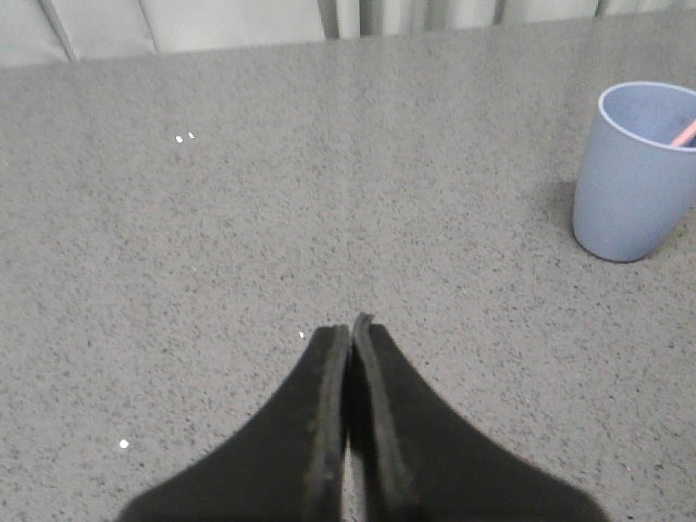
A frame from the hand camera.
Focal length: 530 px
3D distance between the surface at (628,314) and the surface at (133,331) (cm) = 31.9
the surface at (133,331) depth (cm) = 34.2
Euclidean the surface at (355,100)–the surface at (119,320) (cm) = 32.0
